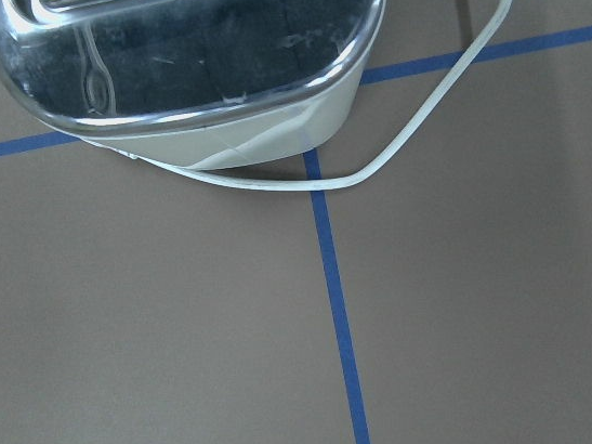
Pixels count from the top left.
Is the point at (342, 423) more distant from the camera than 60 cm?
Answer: no
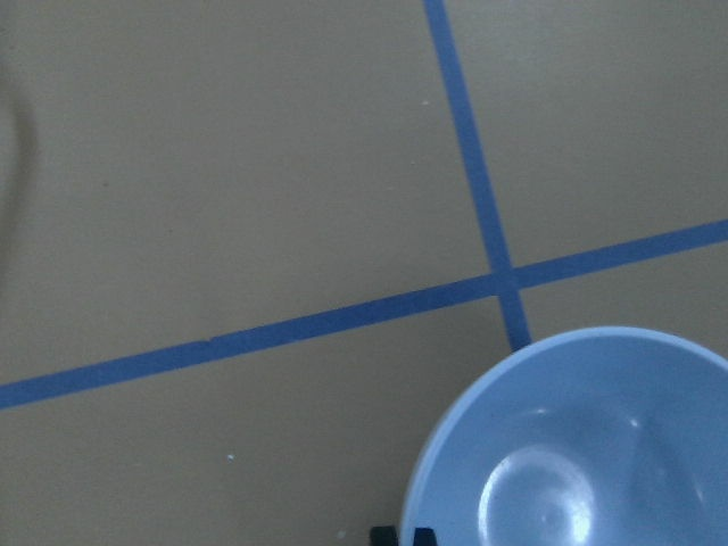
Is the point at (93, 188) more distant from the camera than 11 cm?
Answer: yes
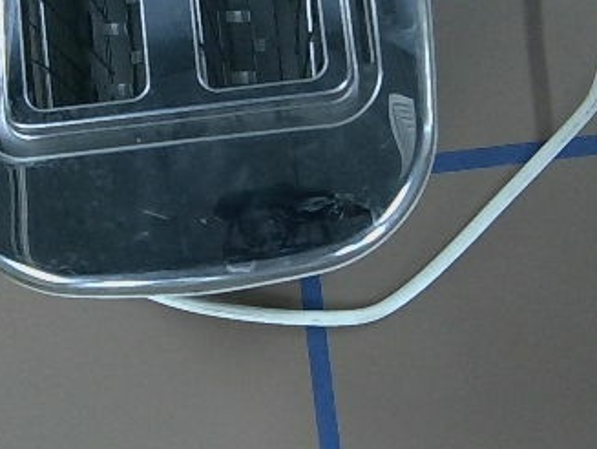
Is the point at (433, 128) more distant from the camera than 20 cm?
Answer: yes
